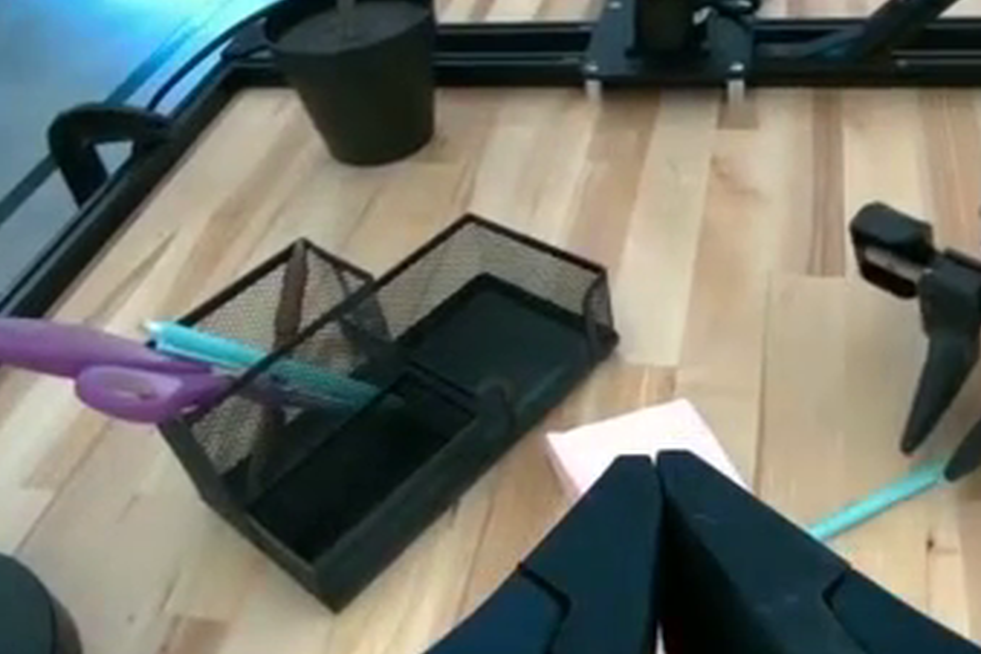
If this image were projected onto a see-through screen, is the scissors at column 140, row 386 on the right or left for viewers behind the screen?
Right
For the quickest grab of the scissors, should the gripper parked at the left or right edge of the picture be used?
Left
